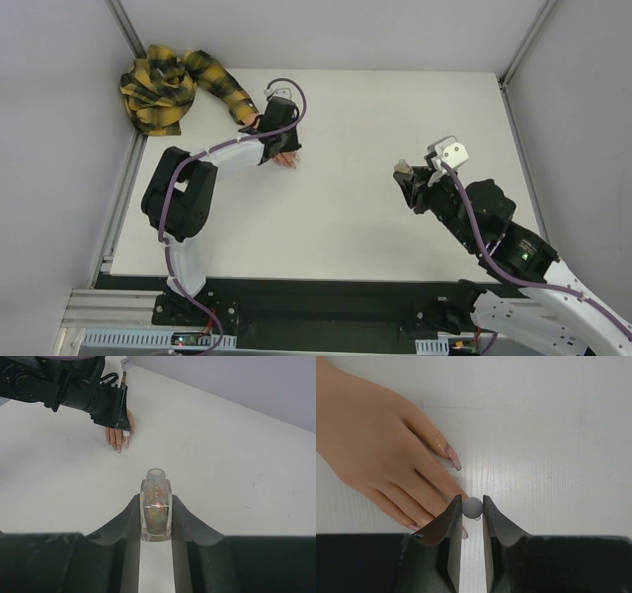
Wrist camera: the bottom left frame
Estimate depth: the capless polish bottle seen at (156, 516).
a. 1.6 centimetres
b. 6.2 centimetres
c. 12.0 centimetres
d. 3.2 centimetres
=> c. 12.0 centimetres
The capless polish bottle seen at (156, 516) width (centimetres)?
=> 1.9 centimetres
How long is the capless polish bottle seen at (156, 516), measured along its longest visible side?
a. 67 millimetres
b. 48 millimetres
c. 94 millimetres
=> b. 48 millimetres
